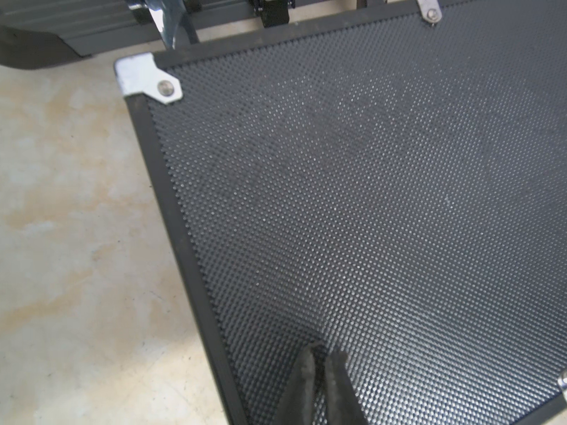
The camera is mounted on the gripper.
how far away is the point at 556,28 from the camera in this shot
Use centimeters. 12.5 cm.
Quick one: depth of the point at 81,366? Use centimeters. 14.2 cm.
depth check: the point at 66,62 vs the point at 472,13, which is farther The point at 66,62.
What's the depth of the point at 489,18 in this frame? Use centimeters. 12.2 cm.
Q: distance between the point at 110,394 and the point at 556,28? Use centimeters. 32.2 cm.
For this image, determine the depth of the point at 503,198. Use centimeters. 10.7 cm.
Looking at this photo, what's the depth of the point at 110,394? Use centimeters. 14.0 cm.
